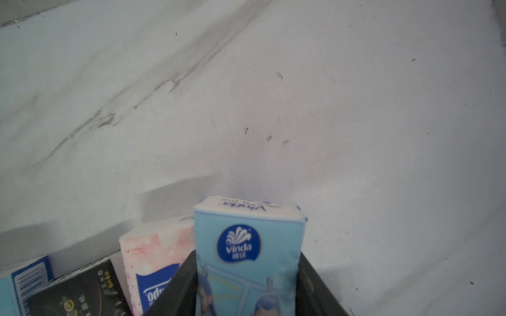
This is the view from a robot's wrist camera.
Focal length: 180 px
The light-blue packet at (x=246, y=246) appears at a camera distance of 72 mm.
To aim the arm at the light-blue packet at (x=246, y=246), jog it 1 mm left and 26 mm up.
